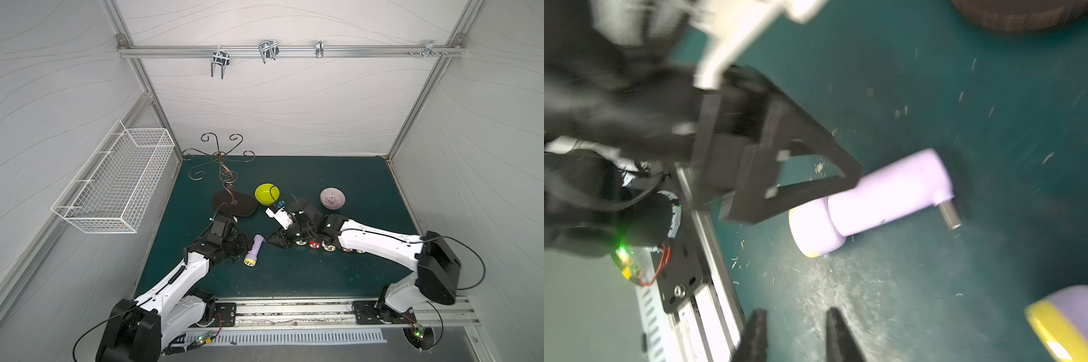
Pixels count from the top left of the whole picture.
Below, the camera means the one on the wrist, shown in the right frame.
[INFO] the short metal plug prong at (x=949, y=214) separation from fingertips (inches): 6.6
